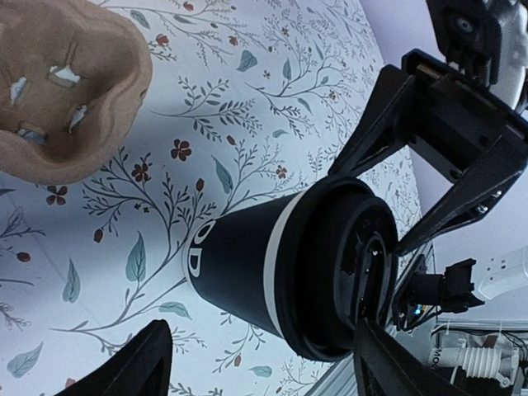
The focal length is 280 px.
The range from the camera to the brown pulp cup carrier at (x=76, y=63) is 13 centimeters.
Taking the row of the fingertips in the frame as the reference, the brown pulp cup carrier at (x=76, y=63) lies above it.
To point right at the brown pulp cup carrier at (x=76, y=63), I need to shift 11 centimeters to the left and 10 centimeters up.
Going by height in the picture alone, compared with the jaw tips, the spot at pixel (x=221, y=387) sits lower.
